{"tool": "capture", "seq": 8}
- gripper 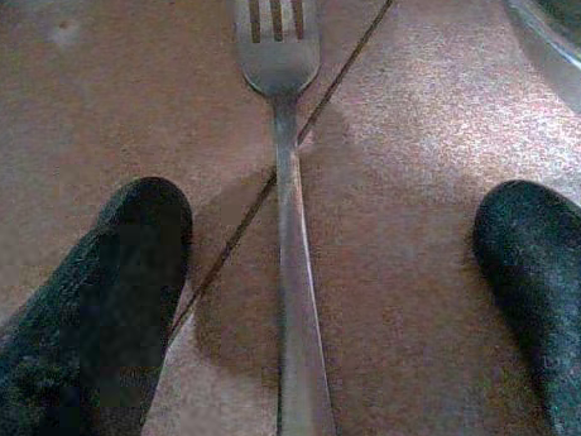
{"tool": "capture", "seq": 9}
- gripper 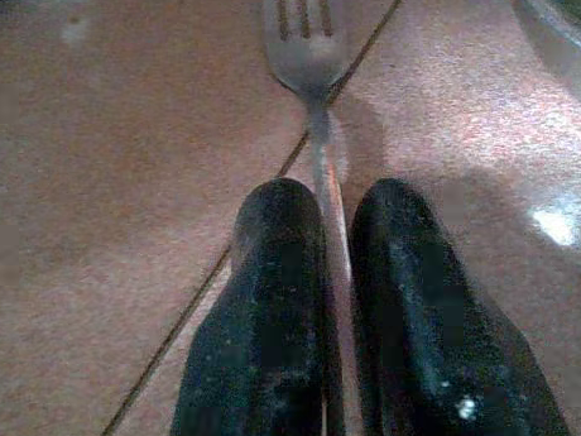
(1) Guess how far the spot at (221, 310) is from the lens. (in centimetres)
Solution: 6.8
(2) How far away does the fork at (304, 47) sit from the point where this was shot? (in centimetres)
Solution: 13.6
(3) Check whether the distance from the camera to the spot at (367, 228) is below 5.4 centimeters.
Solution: nope
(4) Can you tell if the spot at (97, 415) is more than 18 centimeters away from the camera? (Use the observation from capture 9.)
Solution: nope
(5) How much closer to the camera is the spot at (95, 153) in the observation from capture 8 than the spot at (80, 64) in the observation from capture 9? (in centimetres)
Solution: 2.3
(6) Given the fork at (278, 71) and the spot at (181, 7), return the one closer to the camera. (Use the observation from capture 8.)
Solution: fork at (278, 71)
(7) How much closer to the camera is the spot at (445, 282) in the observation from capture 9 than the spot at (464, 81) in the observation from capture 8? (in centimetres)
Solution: 5.6
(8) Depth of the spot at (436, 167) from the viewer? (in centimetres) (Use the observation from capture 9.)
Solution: 11.4
